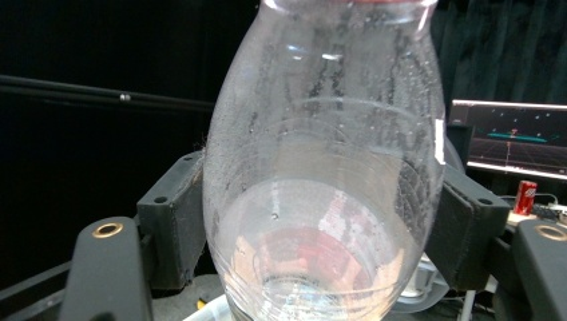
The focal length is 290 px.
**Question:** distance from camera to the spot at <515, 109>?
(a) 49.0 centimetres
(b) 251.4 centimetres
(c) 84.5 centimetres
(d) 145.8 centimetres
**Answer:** d

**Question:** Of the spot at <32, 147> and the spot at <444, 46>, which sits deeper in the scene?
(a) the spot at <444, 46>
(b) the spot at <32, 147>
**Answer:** a

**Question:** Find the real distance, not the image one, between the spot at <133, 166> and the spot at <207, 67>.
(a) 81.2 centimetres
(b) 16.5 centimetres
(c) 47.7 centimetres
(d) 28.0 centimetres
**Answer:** c

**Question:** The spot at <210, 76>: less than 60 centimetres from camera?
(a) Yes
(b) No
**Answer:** b

